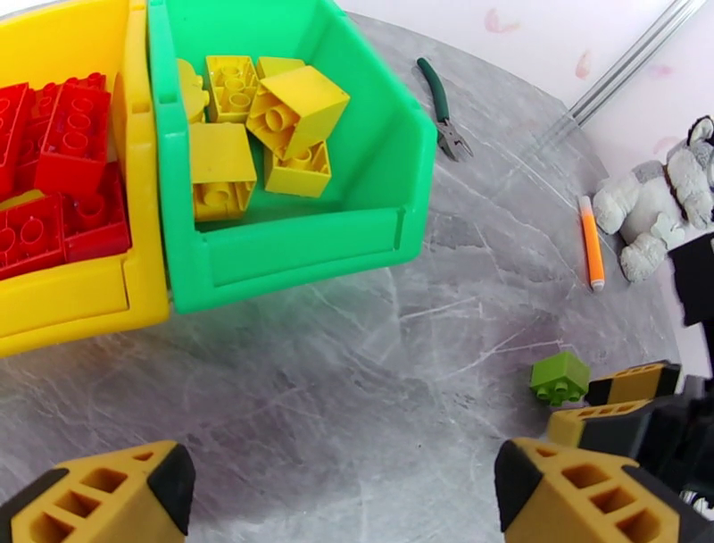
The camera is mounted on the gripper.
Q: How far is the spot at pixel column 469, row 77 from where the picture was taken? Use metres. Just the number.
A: 0.398
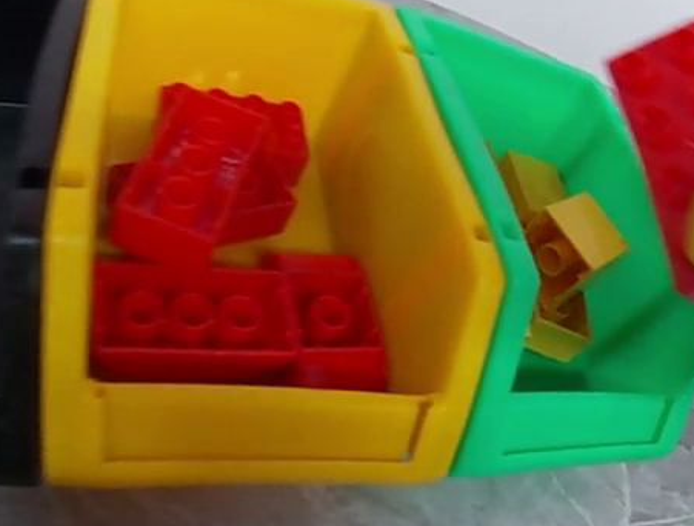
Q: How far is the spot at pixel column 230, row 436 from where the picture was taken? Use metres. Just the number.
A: 0.161
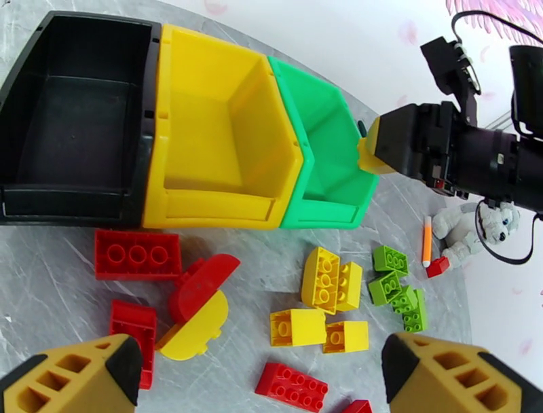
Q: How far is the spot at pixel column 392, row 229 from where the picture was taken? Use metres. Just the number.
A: 0.432
